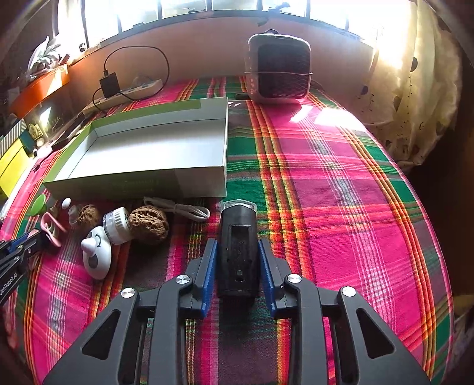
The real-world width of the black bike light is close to 2.5 cm.
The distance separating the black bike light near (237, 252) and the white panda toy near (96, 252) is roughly 10.4 cm.
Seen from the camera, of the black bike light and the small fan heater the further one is the small fan heater.
